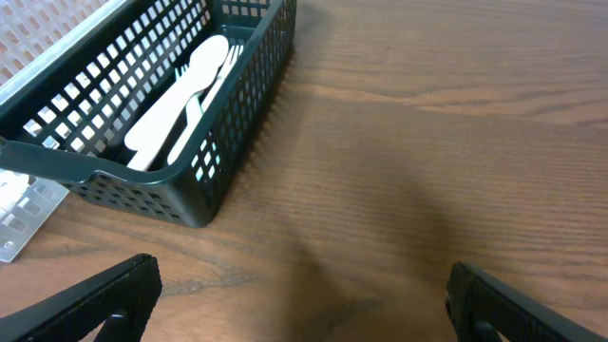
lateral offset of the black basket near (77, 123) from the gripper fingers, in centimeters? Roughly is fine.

Left 17 centimeters

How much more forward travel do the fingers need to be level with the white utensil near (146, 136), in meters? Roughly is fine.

0.18 meters

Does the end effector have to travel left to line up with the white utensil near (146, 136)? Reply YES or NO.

YES

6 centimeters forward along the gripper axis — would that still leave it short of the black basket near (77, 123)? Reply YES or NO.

YES

